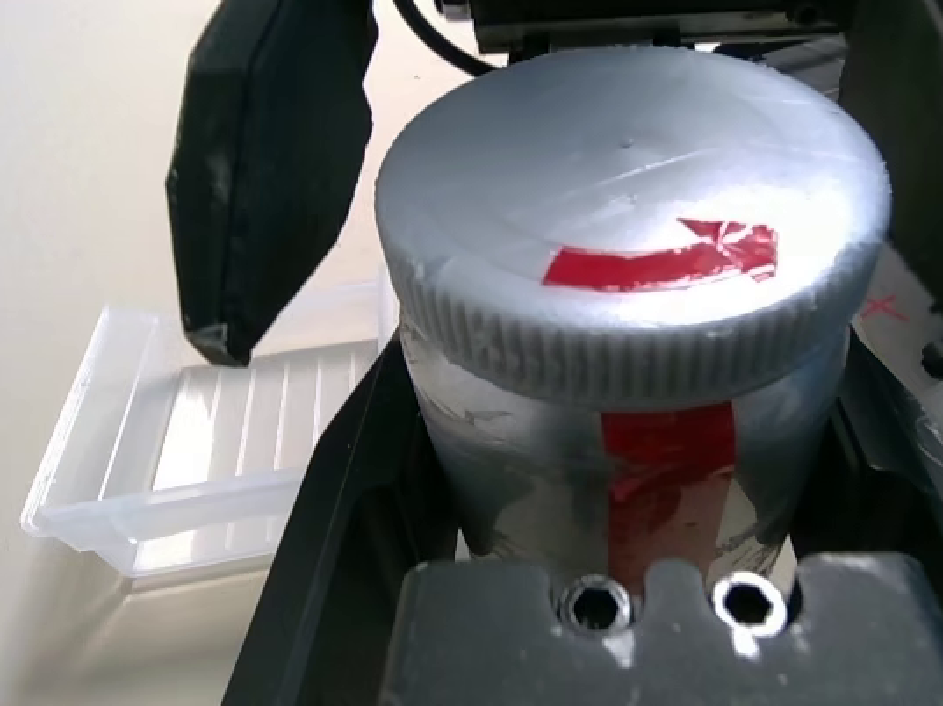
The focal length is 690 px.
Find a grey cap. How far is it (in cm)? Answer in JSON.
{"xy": [622, 227], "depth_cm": 7.5}
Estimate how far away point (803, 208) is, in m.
0.076
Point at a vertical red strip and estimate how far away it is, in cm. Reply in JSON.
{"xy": [673, 476], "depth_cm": 7.8}
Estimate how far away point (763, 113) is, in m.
0.090
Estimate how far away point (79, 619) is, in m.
0.200
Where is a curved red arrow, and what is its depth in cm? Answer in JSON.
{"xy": [731, 248], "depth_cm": 7.2}
